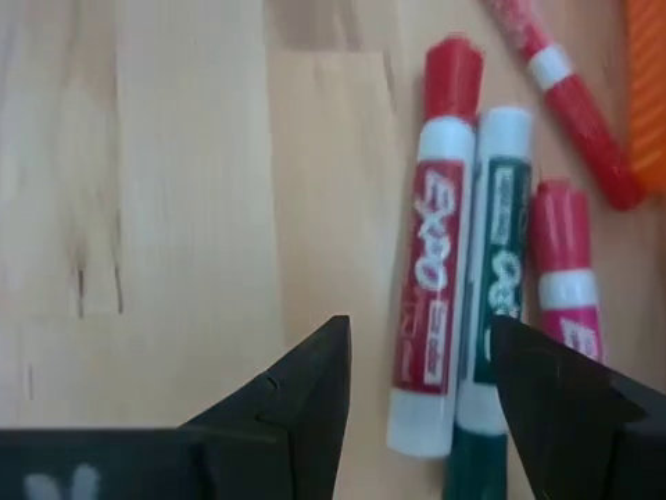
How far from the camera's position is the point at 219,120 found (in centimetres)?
14.1

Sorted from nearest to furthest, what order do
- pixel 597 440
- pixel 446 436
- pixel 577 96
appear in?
pixel 597 440, pixel 446 436, pixel 577 96

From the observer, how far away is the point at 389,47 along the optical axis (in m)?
0.15

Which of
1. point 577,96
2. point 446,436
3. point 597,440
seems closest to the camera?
point 597,440

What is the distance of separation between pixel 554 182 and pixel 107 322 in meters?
0.14

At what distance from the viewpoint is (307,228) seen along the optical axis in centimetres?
13.8

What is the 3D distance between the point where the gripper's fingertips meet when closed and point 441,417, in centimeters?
2.7

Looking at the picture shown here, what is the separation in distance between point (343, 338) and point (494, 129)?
0.08m

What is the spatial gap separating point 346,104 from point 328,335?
0.267 ft

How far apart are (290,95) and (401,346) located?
0.08m

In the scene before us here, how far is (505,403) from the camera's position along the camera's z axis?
0.09m

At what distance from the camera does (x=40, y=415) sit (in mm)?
128

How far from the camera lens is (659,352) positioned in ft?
0.45

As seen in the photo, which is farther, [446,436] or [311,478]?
[446,436]

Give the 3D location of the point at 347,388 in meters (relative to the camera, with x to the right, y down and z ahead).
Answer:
(0.003, 0.030, 0.097)

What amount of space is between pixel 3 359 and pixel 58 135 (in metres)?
0.06

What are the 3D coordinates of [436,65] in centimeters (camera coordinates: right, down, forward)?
(3.1, -5.6, 13.3)

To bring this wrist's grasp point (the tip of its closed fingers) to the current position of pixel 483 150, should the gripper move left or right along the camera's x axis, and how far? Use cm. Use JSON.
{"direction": "right", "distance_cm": 2.2}

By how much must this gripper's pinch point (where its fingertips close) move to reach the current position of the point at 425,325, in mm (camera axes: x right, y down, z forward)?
(4, 2, 13)

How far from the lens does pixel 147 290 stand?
13.3 cm

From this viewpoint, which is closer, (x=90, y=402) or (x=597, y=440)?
(x=597, y=440)

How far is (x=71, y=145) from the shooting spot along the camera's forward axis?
13.8cm

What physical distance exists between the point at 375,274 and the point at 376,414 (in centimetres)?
4.1

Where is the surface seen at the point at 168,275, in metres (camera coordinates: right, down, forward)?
(-0.047, 0.007, 0.134)

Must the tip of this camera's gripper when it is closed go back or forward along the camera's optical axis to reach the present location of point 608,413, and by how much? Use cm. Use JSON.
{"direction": "back", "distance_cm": 5.0}

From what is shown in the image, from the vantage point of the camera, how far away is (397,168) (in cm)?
14.2

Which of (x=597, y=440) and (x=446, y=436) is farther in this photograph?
(x=446, y=436)
